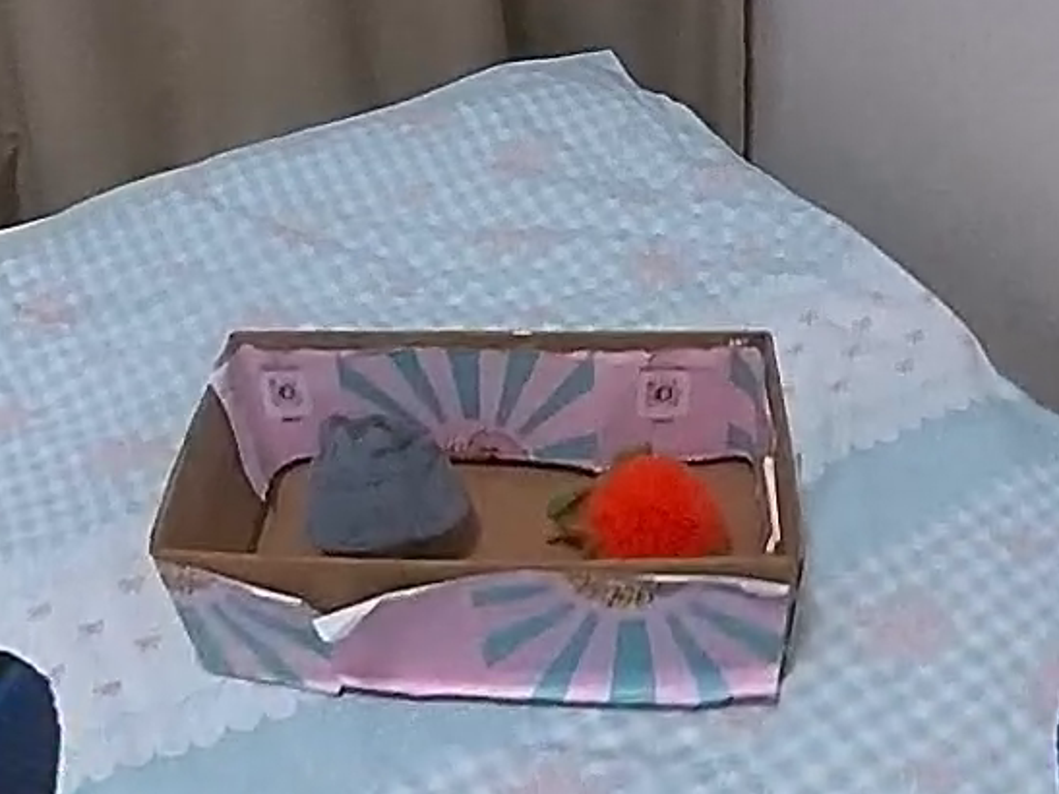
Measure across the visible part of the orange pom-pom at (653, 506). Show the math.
Real size: about 7.9 cm
Endpoints: (568, 506), (721, 506)
Size in pixels = 721 - 568 = 153 px
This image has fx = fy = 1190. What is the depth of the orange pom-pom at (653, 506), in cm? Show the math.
Depth = focal length * real size / size in pixels = 1190 * 7.9 / 153 = 61.4 cm
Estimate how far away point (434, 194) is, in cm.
90.7
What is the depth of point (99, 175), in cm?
103.4
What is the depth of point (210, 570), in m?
0.53
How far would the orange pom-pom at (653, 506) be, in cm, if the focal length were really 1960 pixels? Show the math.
Depth = focal length * real size / size in pixels = 1960 * 7.9 / 153 = 101.2 cm
